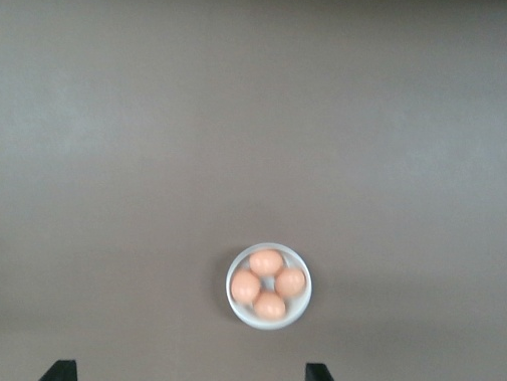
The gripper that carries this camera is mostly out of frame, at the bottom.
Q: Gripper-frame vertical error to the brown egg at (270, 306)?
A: down by 3.4 inches
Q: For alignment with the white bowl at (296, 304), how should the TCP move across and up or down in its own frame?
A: right by 4.9 inches / down by 3.6 inches
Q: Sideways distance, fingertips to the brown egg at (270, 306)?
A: right by 3.3 inches
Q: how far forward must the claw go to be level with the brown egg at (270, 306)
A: about 14.1 inches
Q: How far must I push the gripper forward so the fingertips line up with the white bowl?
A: about 15.0 inches
